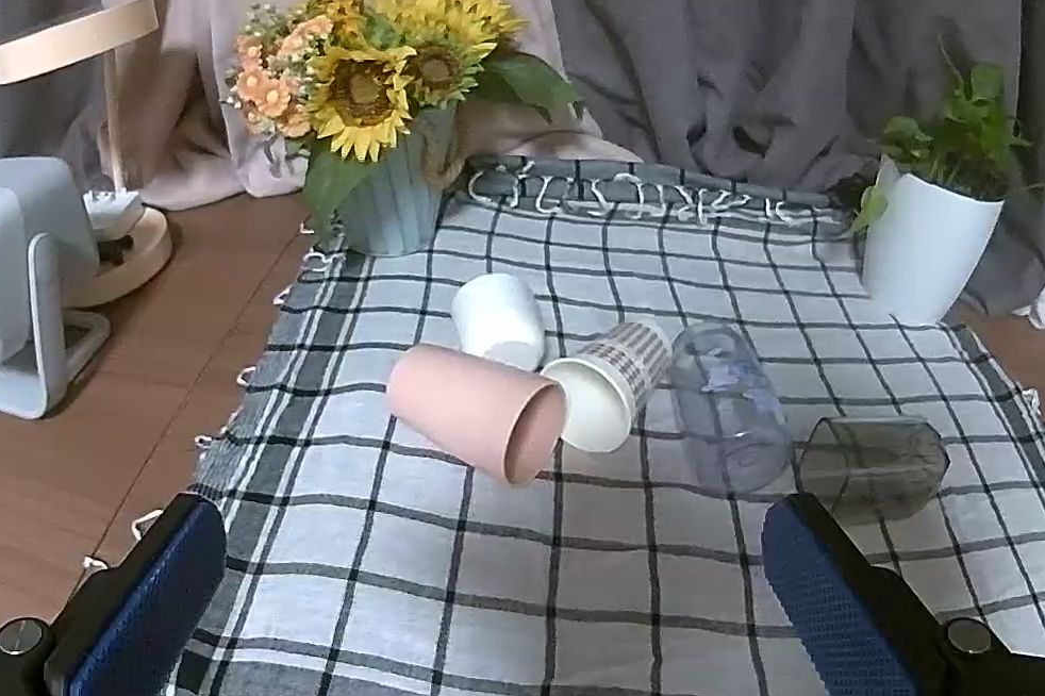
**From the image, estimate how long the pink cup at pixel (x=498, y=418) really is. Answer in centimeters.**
At full length, the pink cup at pixel (x=498, y=418) measures close to 12.0 cm.

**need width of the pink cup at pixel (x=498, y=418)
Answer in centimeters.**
The width across the pink cup at pixel (x=498, y=418) works out to 6.3 cm.

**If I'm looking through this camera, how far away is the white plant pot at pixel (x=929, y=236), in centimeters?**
As far as I can tell, the white plant pot at pixel (x=929, y=236) is 50.9 cm from the camera.

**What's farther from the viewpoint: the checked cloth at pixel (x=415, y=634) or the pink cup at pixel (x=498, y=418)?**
Ranking the checked cloth at pixel (x=415, y=634) and the pink cup at pixel (x=498, y=418) by depth, the farther comes out as the pink cup.

